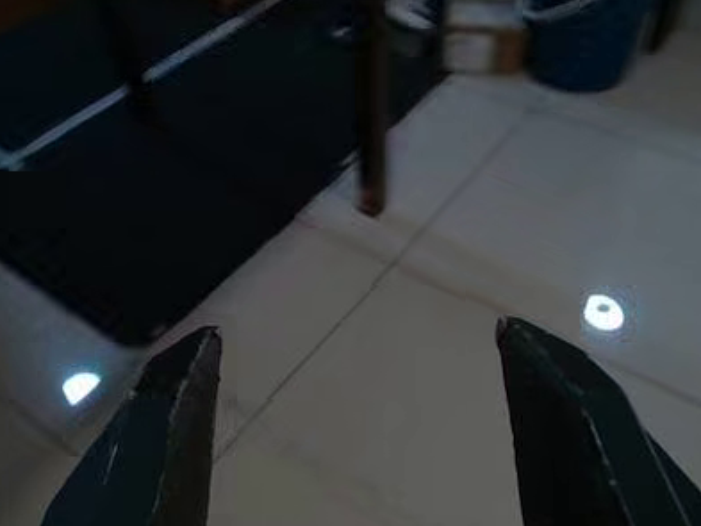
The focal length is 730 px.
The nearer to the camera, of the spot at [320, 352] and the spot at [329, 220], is the spot at [320, 352].
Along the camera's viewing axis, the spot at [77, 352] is 41.7 inches out.
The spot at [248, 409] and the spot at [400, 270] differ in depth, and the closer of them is the spot at [248, 409].
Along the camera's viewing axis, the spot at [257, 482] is 36.0 inches out.
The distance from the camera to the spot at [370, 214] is 49.1 inches.
